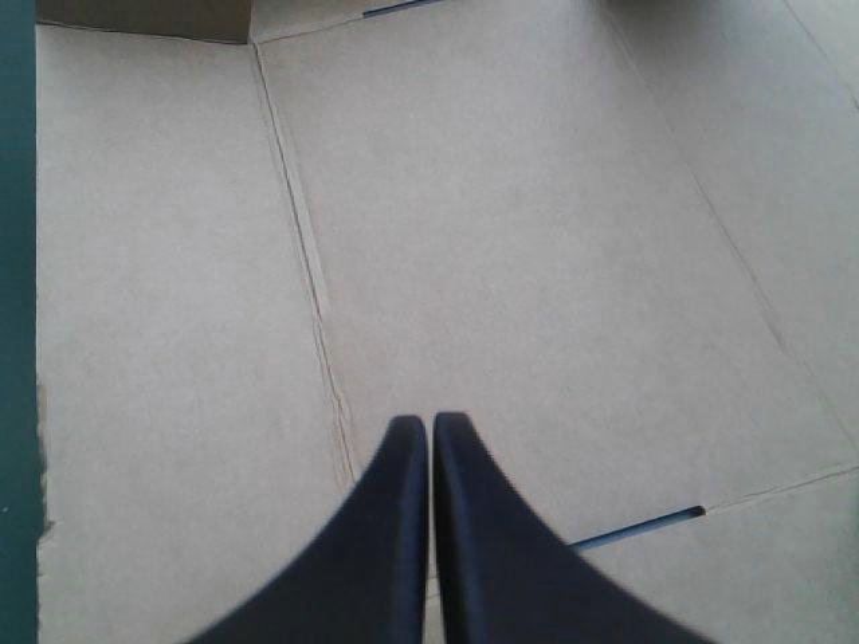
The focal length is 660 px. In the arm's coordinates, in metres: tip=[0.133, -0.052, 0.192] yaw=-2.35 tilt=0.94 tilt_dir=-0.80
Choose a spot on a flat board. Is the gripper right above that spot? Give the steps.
Flat board: at (538, 255)
Going straight down, the gripper lands at: (424, 606)
Offset right in the image: about 0.064 m
Offset up in the image: about 0.164 m
Image right, in the arm's axes = (cos(yaw), sin(yaw)) = (cos(-2.35), sin(-2.35)) = (-0.703, -0.711)
Image up, in the arm's axes = (-sin(yaw), cos(yaw)) = (0.711, -0.703)
Move = offset right * image right + offset up * image up = 0.064 * (-0.703, -0.711) + 0.164 * (0.711, -0.703) = (0.072, -0.161) m
Goal = tip + move = (0.133, -0.052) + (0.072, -0.161) = (0.205, -0.213) m
Distance to move = sqrt(0.072^2 + (-0.161)^2) = 0.176 m
Lined up (within 0.02 m)? 0.176 >= 0.02, so no
